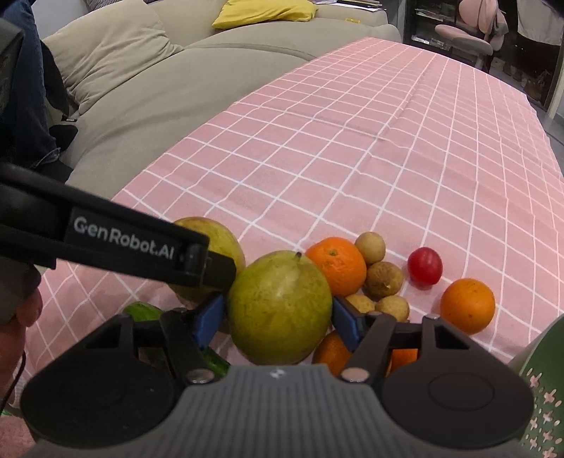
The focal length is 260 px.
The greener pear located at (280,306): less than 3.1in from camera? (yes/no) No.
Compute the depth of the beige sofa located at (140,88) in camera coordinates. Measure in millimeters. 534mm.
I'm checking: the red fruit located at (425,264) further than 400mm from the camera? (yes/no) No.
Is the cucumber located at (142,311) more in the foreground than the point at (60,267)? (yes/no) Yes.
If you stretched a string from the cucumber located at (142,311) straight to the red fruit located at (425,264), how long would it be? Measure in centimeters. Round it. 21cm.
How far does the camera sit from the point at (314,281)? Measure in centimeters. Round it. 12cm.
